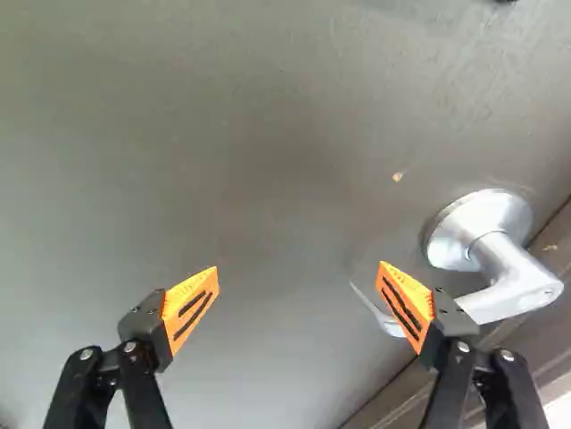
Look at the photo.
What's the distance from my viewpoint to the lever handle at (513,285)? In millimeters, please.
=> ~135 millimeters
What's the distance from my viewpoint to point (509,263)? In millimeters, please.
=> ~146 millimeters
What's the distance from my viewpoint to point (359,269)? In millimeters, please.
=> ~213 millimeters
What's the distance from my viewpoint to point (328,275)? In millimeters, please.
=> ~218 millimeters
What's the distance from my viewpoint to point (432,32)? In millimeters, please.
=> ~122 millimeters
